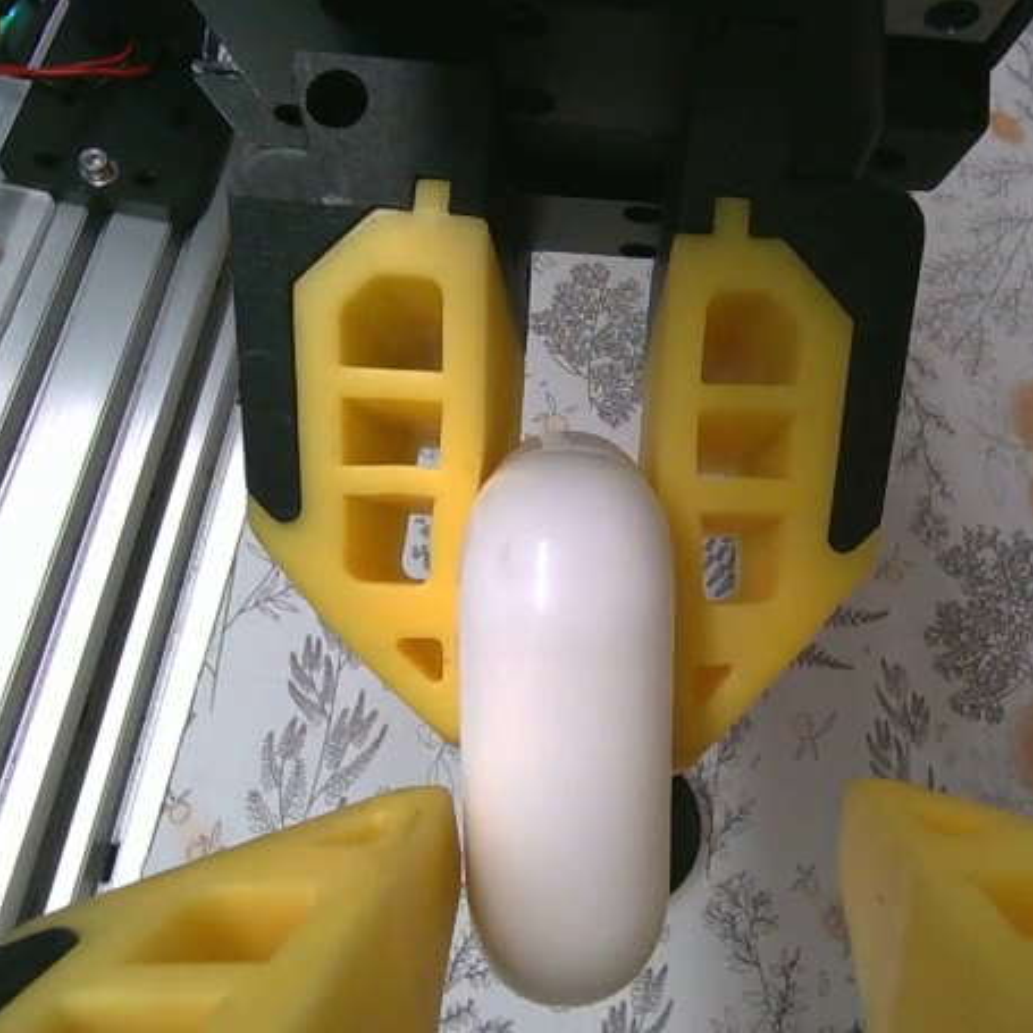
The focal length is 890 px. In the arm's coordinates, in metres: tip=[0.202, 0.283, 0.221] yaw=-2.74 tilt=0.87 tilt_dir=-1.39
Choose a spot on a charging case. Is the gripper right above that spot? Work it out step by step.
Charging case: at (564, 736)
Where the gripper would land: (651, 825)
Error right in the image ≈ -0.012 m
Error up in the image ≈ 0.007 m
Image right, in the arm's axes = (cos(yaw), sin(yaw)) = (cos(-2.74), sin(-2.74)) = (-0.920, -0.391)
Image up, in the arm's axes = (-sin(yaw), cos(yaw)) = (0.391, -0.920)
Move = error right × image right + error up × image up = -0.012 × (-0.920, -0.391) + 0.007 × (0.391, -0.920) = (0.014, -0.002) m
Goal = tip + move = (0.202, 0.283) + (0.014, -0.002) = (0.216, 0.281) m
Distance to move = √(0.014² + (-0.002)²) = 0.014 m
Lined up (within 0.02 m)? 0.014 < 0.02, so yes
